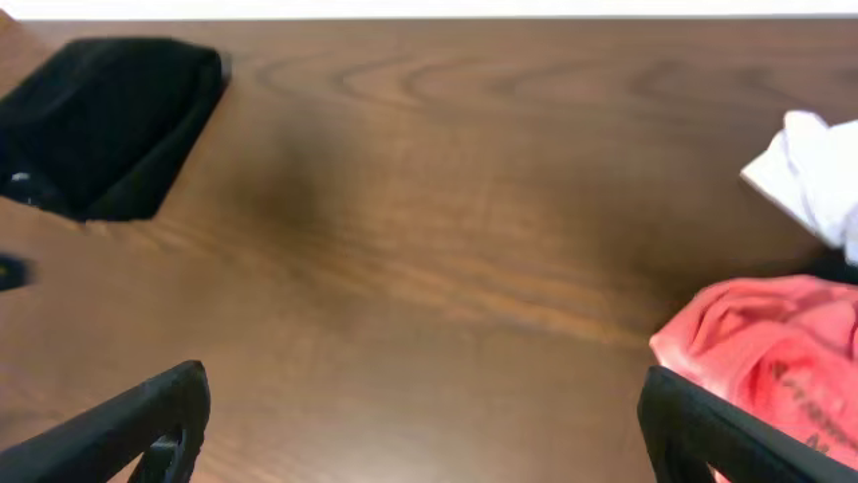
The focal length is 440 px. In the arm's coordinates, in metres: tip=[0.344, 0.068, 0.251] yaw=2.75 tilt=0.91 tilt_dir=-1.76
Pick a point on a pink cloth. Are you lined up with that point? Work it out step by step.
Pink cloth: at (760, 340)
Going straight down, the gripper lands at: (513, 436)
Offset right in the image ≈ 0.160 m
Offset up in the image ≈ 0.051 m
Image right, in the arm's axes = (cos(yaw), sin(yaw)) = (cos(2.75), sin(2.75)) = (-0.924, 0.382)
Image up, in the arm's axes = (-sin(yaw), cos(yaw)) = (-0.382, -0.924)
Move = offset right × image right + offset up × image up = 0.160 × (-0.924, 0.382) + 0.051 × (-0.382, -0.924) = (-0.167, 0.014) m
New position = tip + move = (0.344, 0.068) + (-0.167, 0.014) = (0.177, 0.082) m
Distance to move = √((-0.167)² + 0.014²) = 0.168 m
Lined up (within 0.02 m)? 0.168 ≥ 0.02, so no
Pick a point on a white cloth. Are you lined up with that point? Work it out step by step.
White cloth: at (802, 173)
Going straight down, the gripper lands at: (513, 436)
Offset right in the image ≈ 0.239 m
Offset up in the image ≈ 0.183 m
Image right, in the arm's axes = (cos(yaw), sin(yaw)) = (cos(2.75), sin(2.75)) = (-0.924, 0.382)
Image up, in the arm's axes = (-sin(yaw), cos(yaw)) = (-0.382, -0.924)
Move = offset right × image right + offset up × image up = 0.239 × (-0.924, 0.382) + 0.183 × (-0.382, -0.924) = (-0.291, -0.078) m
New position = tip + move = (0.344, 0.068) + (-0.291, -0.078) = (0.053, -0.010) m
Distance to move = √((-0.291)² + (-0.078)²) = 0.301 m
Lined up (within 0.02 m)? 0.301 ≥ 0.02, so no
